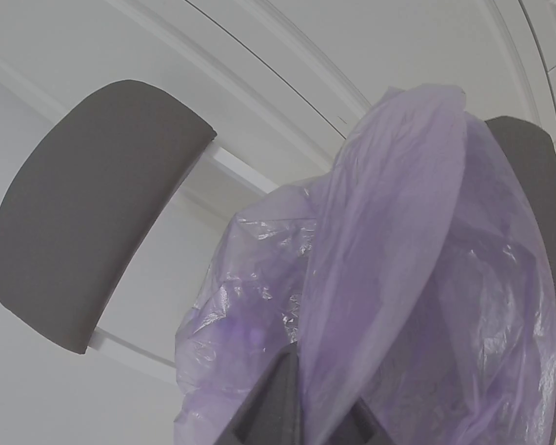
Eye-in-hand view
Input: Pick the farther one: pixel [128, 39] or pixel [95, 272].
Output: pixel [128, 39]
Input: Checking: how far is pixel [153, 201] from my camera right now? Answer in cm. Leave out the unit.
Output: 33
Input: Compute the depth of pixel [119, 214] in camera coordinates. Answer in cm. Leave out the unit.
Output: 31
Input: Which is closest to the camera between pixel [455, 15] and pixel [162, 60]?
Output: pixel [455, 15]
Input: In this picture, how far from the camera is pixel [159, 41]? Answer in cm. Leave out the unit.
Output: 34
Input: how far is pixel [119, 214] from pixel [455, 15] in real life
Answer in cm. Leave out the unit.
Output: 57
